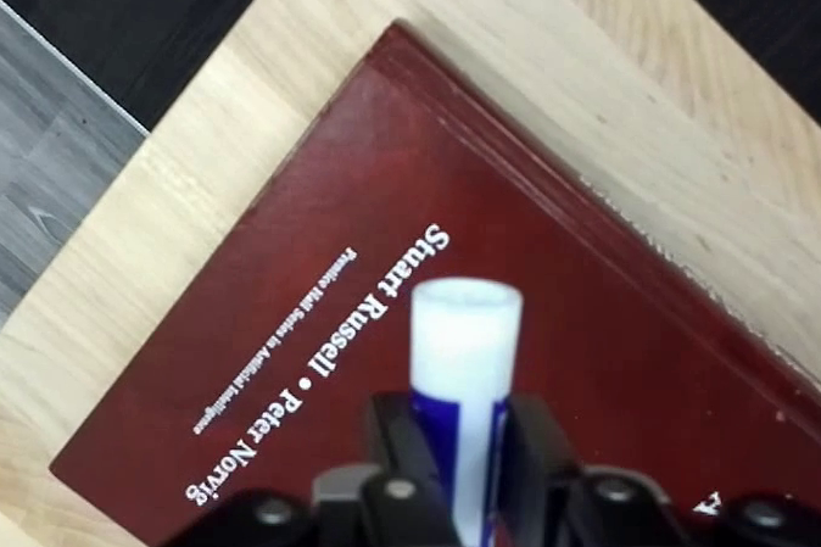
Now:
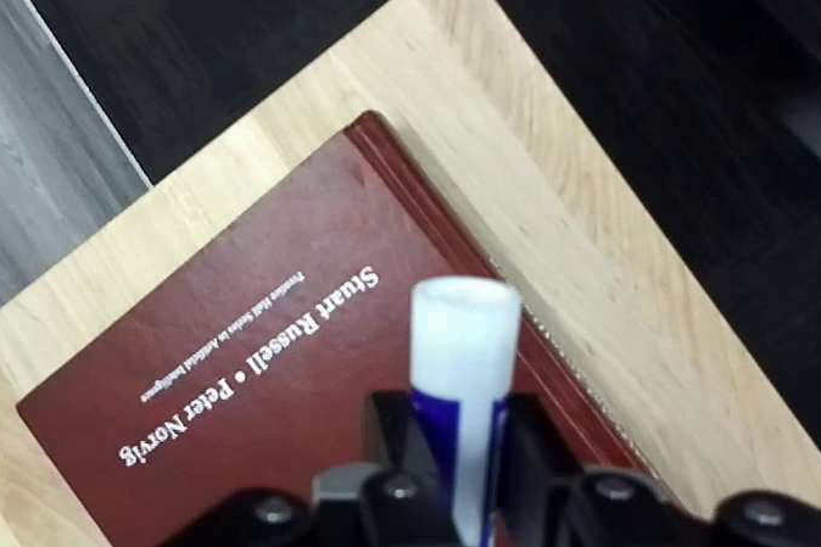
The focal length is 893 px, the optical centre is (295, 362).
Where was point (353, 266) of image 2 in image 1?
[415, 227]
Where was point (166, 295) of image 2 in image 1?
[191, 310]
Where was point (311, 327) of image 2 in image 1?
[377, 310]
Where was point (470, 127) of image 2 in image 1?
[511, 0]
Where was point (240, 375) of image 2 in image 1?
[305, 382]
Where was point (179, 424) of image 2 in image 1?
[247, 449]
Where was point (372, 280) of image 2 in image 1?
[441, 241]
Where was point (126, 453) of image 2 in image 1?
[193, 493]
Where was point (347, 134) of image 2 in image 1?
[372, 63]
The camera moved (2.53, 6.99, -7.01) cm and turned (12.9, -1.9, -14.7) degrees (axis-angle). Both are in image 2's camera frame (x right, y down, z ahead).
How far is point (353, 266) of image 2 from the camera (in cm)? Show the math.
In image 1: (415, 227)
Lens distortion: small
With the camera's turn undone = (415, 227) rotated by (-12.9, 1.9, 14.7) degrees = (449, 466)
Disparity in y = 466 - 266 = 200 px
Pixels from centre = 466 - 362 = 104 px
Depth = (focal length * move down - pixels from centre * move ahead) / disparity = (893 * 6.99 - 104 * (-7.01)) / 200 = (6242.07 - (-729.04)) / 200 = 6971.11 / 200 = 34.9 cm
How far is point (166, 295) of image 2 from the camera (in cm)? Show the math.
In image 1: (191, 310)
Lens distortion: small
With the camera's turn undone = (191, 310) rotated by (-12.9, 1.9, 14.7) degrees = (211, 489)
Disparity in y = 489 - 295 = 194 px
Pixels from centre = 489 - 362 = 127 px
Depth = (focal length * move down - pixels from centre * move ahead) / disparity = (893 * 6.99 - 127 * (-7.01)) / 194 = (6242.07 - (-890.27)) / 194 = 7132.34 / 194 = 36.8 cm
